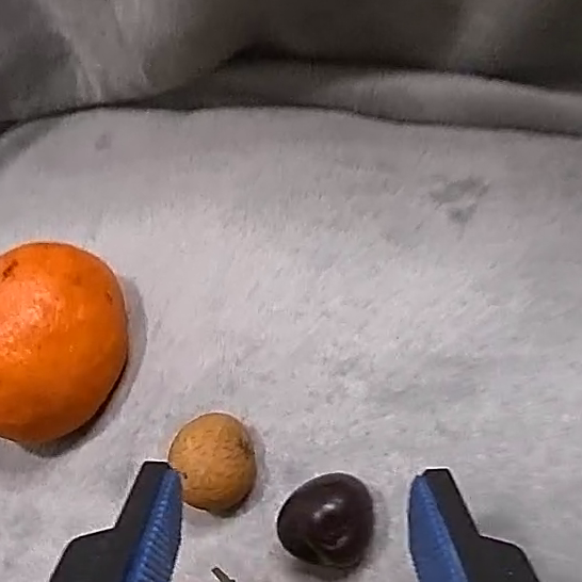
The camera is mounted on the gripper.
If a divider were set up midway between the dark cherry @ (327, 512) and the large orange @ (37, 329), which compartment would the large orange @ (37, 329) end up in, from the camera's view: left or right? left
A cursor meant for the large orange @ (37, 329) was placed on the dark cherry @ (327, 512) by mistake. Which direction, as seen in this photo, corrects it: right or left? left
